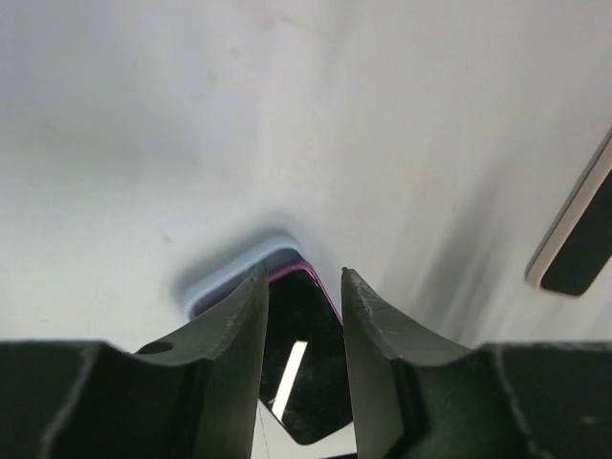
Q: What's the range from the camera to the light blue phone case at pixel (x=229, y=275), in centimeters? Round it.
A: 21 centimetres.
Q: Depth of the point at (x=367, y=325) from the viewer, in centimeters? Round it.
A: 9 centimetres.
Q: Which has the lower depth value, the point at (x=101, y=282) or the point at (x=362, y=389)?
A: The point at (x=362, y=389).
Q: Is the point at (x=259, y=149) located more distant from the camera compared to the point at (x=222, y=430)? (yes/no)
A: Yes.
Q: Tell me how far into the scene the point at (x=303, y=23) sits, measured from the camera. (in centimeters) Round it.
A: 17 centimetres.
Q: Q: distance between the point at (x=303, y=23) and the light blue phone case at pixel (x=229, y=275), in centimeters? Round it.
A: 13 centimetres.
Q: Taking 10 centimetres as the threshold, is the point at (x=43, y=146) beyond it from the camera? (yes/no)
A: Yes.
